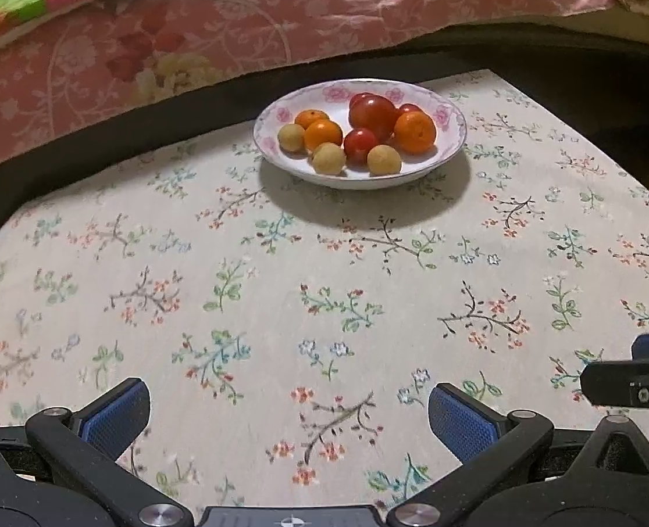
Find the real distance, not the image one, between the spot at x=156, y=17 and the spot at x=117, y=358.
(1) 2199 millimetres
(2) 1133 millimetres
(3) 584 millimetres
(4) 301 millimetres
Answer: (4)
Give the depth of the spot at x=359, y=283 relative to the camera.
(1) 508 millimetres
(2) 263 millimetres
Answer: (2)
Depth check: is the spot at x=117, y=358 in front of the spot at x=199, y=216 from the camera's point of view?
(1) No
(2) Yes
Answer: (2)
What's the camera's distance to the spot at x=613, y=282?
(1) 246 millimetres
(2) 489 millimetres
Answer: (1)
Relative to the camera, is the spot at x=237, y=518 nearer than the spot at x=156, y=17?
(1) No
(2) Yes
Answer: (2)
